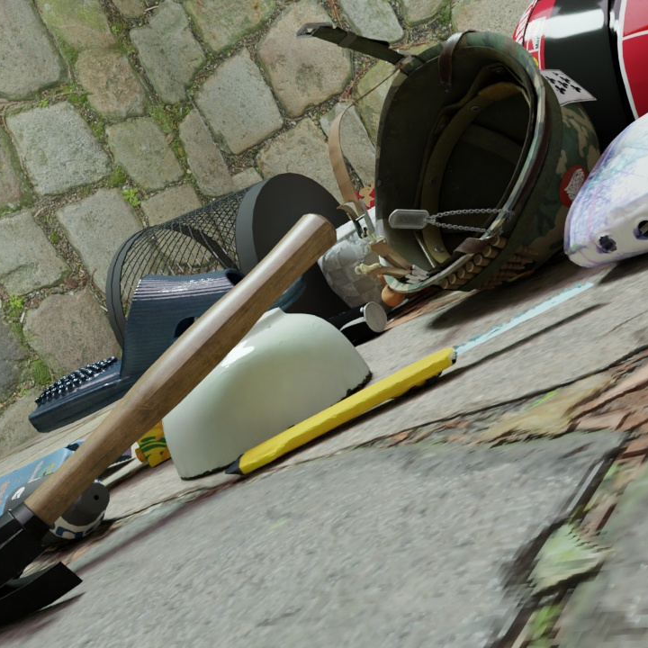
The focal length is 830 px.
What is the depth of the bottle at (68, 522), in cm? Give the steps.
Endpoints: (4, 508), (106, 508)
True size ≈ 6.9 cm
Size in pixels = 106 - 4 = 102 px
Depth = focal length * true size / size in pixels = 830 * 6.9 / 102 = 56.1 cm
